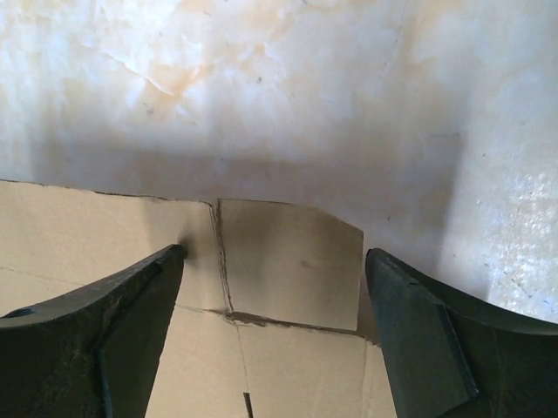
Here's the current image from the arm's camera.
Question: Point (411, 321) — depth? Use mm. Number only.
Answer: 100

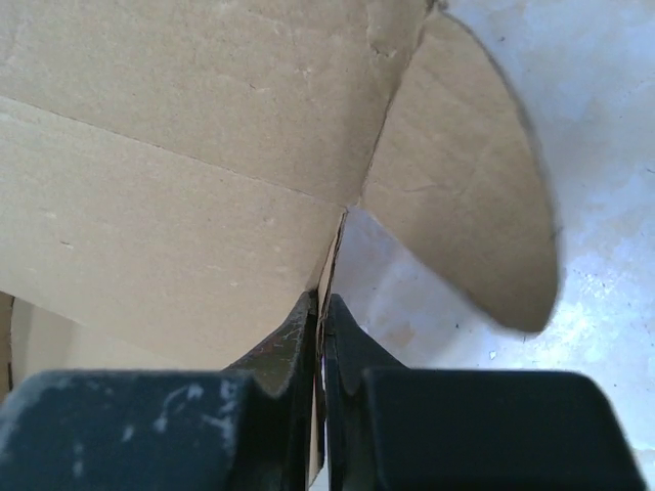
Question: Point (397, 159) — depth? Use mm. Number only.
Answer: 249

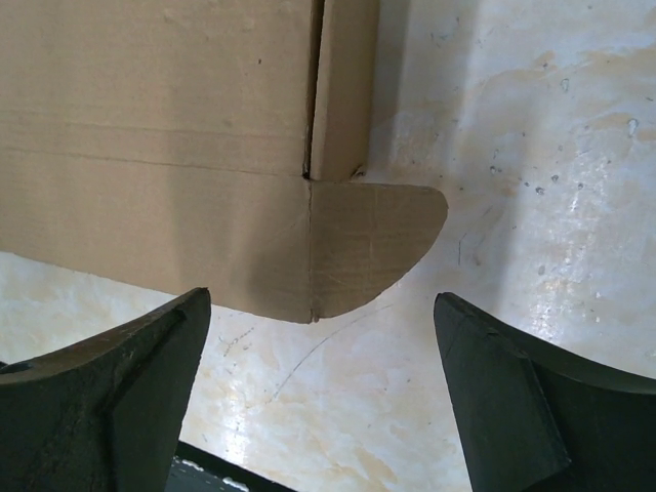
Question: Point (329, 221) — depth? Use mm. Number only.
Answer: 141

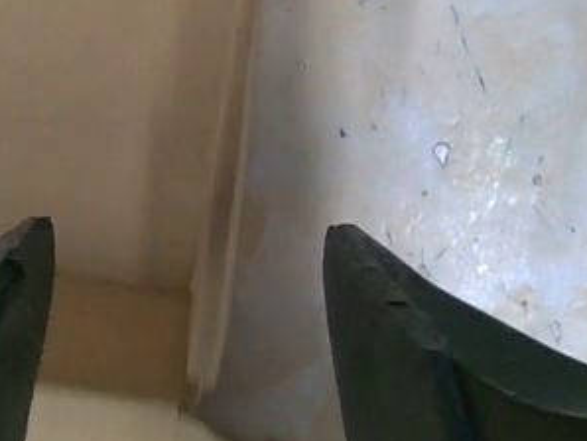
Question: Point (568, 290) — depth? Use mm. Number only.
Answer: 216

